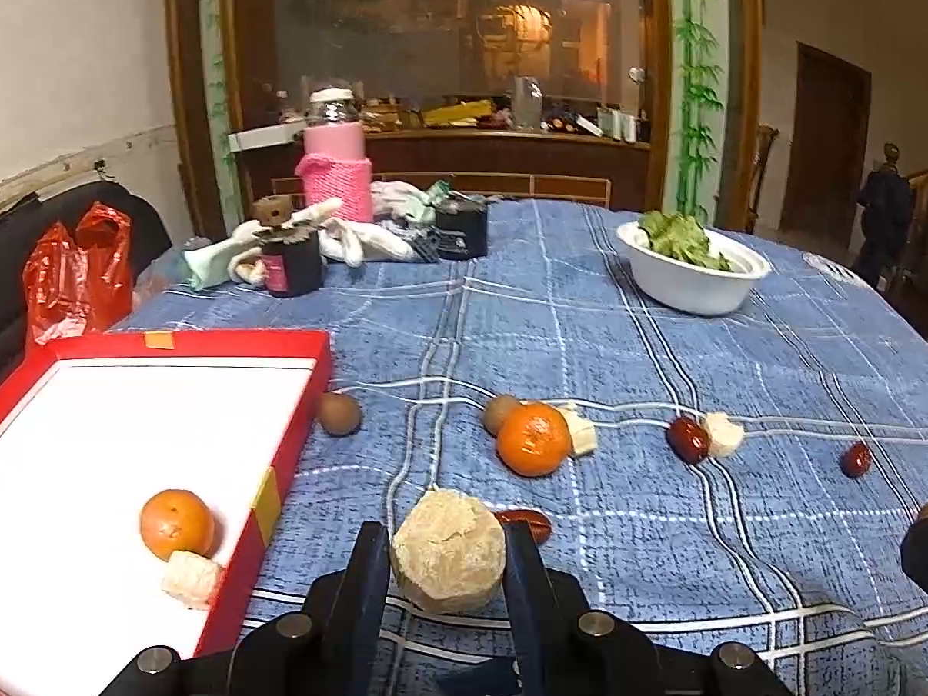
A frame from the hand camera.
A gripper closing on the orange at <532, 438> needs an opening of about 0.03 m.
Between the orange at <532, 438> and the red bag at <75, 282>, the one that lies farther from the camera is the red bag.
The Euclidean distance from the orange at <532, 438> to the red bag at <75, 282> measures 0.89 m.
